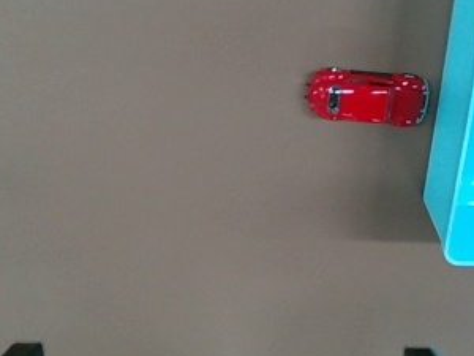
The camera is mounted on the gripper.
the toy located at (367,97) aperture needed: 44 mm
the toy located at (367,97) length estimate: 108 mm
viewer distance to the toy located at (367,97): 524 mm
